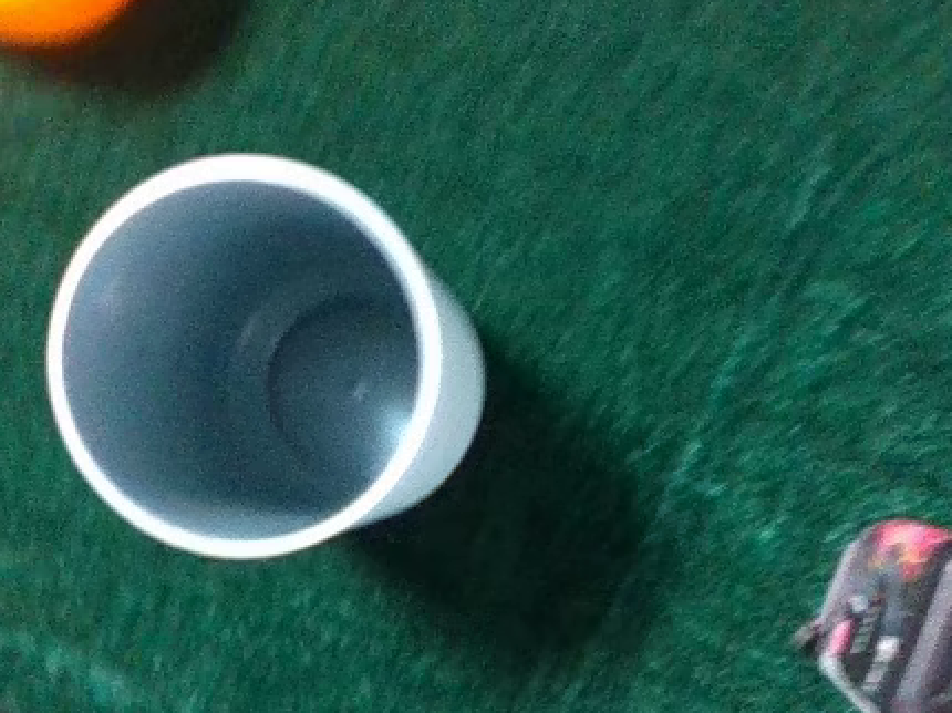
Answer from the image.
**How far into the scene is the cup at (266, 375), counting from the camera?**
34.8 centimeters.

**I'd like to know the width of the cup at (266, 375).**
7.3 centimeters.

